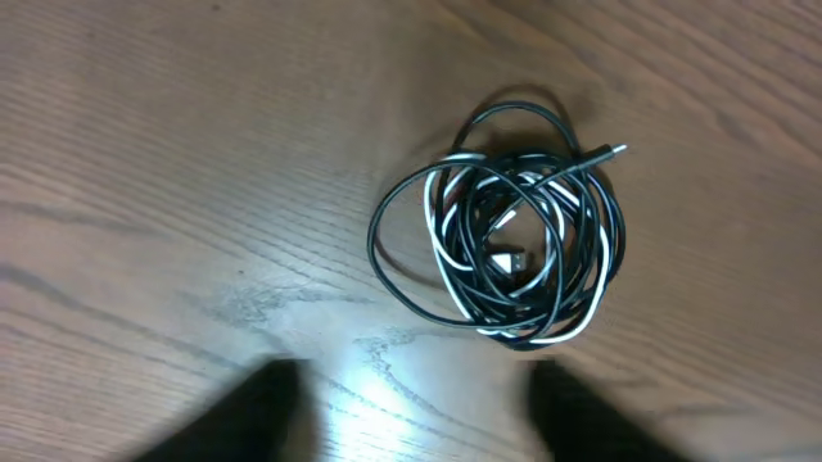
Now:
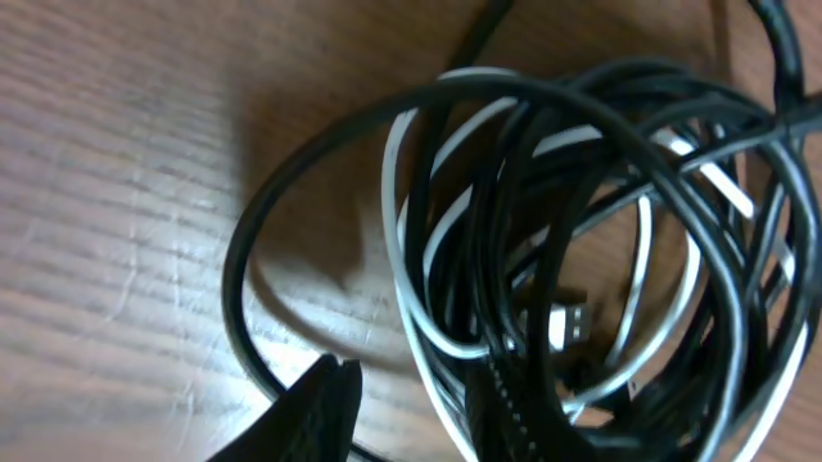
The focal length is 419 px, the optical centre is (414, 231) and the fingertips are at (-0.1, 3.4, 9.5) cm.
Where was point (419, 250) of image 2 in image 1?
[440, 227]
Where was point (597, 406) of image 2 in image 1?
[524, 295]
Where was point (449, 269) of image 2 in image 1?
[452, 234]
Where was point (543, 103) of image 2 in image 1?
[479, 167]
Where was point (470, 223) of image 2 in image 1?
[458, 216]
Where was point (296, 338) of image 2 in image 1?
[394, 269]
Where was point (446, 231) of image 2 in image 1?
[449, 219]
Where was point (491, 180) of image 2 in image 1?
[466, 197]
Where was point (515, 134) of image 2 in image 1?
[470, 180]
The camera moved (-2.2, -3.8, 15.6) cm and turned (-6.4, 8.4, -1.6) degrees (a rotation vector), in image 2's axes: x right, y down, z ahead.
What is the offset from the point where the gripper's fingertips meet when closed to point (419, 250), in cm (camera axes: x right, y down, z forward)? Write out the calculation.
Match in image 1: (440, 227)
Lens distortion: small
Corrected for the turn = (440, 227) rotated by (6.4, -8.4, 1.6) degrees = (379, 180)
Disparity in y = 180 − 250 = -70 px
Pixels from centre = 180 − 231 = -51 px
Depth = (focal length × move down − pixels from centre × move ahead) / disparity = (419 × (-3.8) − (-51) × 15.6) / (-70) = (-1592.2 − (-795.6)) / (-70) = -796.6 / (-70) = 11.4 cm
Right of the camera = (x − centre x) × depth / focal length = (419 − 414) × 11.4 / 419 = 0.1 cm
Down from the camera = (y − centre y) × depth / focal length = (250 − 231) × 11.4 / 419 = 0.5 cm
Offset = (right, down, depth) − fingertips = (0.1, 0.5, 11.4) − (-0.1, 3.4, 9.5) = (0.2, -2.9, 1.9) cm
Would closing now pinch that exact spot? no
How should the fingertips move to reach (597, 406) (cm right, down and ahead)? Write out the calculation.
Match in image 1: (524, 295)
Lens distortion: small
Corrected for the turn = (524, 295) rotated by (6.4, -8.4, 1.6) degrees = (458, 249)
Disparity in y = 249 − 406 = -157 px
Pixels from centre = 249 − 231 = 18 px
Depth = (focal length × move down − pixels from centre × move ahead) / disparity = (419 × (-3.8) − 18 × 15.6) / (-157) = (-1592.2 − 280.8) / (-157) = -1873 / (-157) = 11.9 cm
Right of the camera = (x − centre x) × depth / focal length = (597 − 414) × 11.9 / 419 = 5.2 cm
Down from the camera = (y − centre y) × depth / focal length = (406 − 231) × 11.9 / 419 = 5.0 cm
Offset = (right, down, depth) − fingertips = (5.2, 5.0, 11.9) − (-0.1, 3.4, 9.5) = (5.3, 1.6, 2.4) cm
Would closing now pinch that exact spot? no
